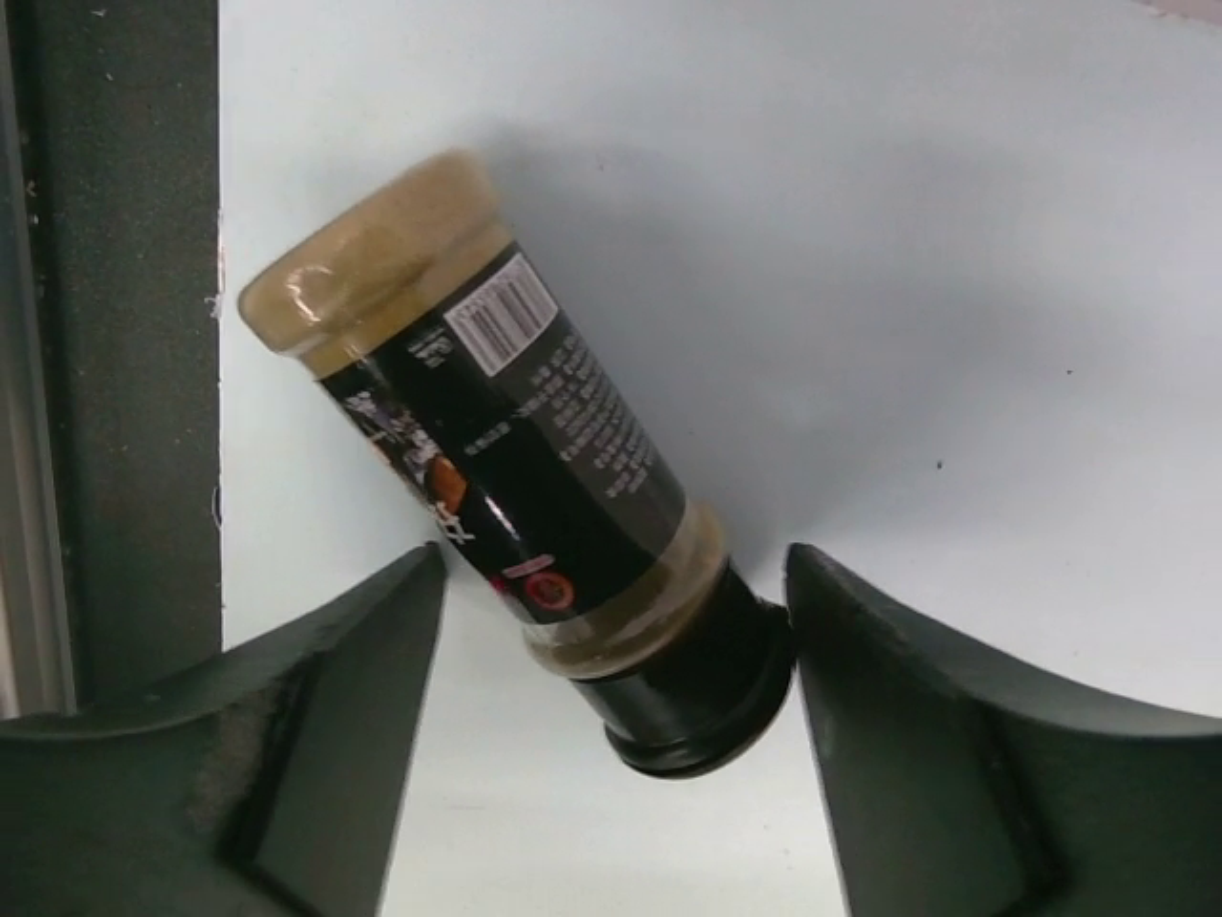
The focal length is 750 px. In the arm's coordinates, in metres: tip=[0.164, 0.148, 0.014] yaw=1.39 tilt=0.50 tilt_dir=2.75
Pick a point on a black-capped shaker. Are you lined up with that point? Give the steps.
Black-capped shaker: at (516, 459)
Going straight down, the gripper lands at: (608, 552)
Gap right in the picture ≈ -0.016 m
Gap up in the picture ≈ 0.033 m
Picture right, in the arm's axes = (cos(yaw), sin(yaw)) = (cos(1.39), sin(1.39)) = (0.180, 0.984)
Picture up, in the arm's axes = (-sin(yaw), cos(yaw)) = (-0.984, 0.180)
Move = gap right × picture right + gap up × picture up = -0.016 × (0.180, 0.984) + 0.033 × (-0.984, 0.180) = (-0.035, -0.010) m
New position = tip + move = (0.164, 0.148) + (-0.035, -0.010) = (0.129, 0.138) m
Distance to move = √((-0.035)² + (-0.010)²) = 0.036 m
Lined up (within 0.02 m)? 0.036 ≥ 0.02, so no
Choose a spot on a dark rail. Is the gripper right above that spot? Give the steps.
Dark rail: at (117, 383)
Going straight down, the gripper lands at: (608, 552)
Gap right in the picture ≈ -0.090 m
Gap up in the picture ≈ 0.036 m
Picture right, in the arm's axes = (cos(yaw), sin(yaw)) = (cos(1.39), sin(1.39)) = (0.180, 0.984)
Picture up, in the arm's axes = (-sin(yaw), cos(yaw)) = (-0.984, 0.180)
Move = gap right × picture right + gap up × picture up = -0.090 × (0.180, 0.984) + 0.036 × (-0.984, 0.180) = (-0.052, -0.082) m
New position = tip + move = (0.164, 0.148) + (-0.052, -0.082) = (0.112, 0.066) m
Distance to move = √((-0.052)² + (-0.082)²) = 0.097 m
Lined up (within 0.02 m)? 0.097 ≥ 0.02, so no
